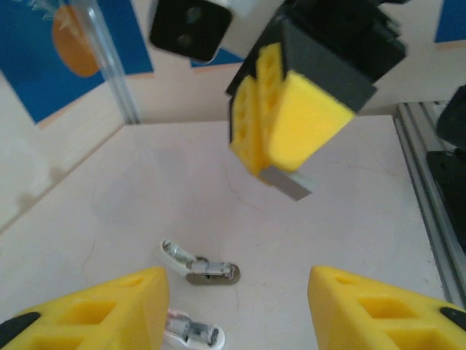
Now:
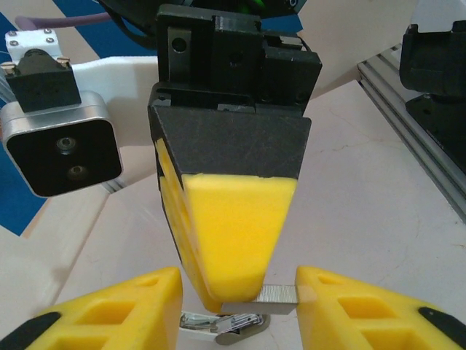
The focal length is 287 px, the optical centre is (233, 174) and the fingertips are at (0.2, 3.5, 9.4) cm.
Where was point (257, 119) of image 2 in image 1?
[345, 68]
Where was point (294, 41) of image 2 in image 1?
[395, 29]
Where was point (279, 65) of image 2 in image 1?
[374, 43]
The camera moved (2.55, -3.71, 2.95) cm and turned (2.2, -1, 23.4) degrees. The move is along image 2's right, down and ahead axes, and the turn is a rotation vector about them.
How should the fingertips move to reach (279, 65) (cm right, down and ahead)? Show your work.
Same point in image 1: (374, 43)
Lens distortion: small
Corrected for the turn = (374, 43) rotated by (-2.2, 1, -23.4) degrees = (316, 10)
Disparity in y = 10 - 65 = -55 px
Pixels from centre = 10 - 174 = -164 px
Depth = (focal length · move down - pixels from centre · move ahead) / disparity = (287 · (-3.71) - (-164) · 2.95) / (-55) = (-1064.77 - (-483.8)) / (-55) = -580.97 / (-55) = 10.6 cm
Right of the camera = (x - centre x) · depth / focal length = (279 - 233) · 10.6 / 287 = 1.7 cm
Down from the camera = (y - centre y) · depth / focal length = (65 - 174) · 10.6 / 287 = -4.0 cm
Offset = (right, down, depth) - fingertips = (1.7, -4.0, 10.6) - (0.2, 3.5, 9.4) = (1.5, -7.5, 1.2) cm
Would the fingertips close on that exact spot? no
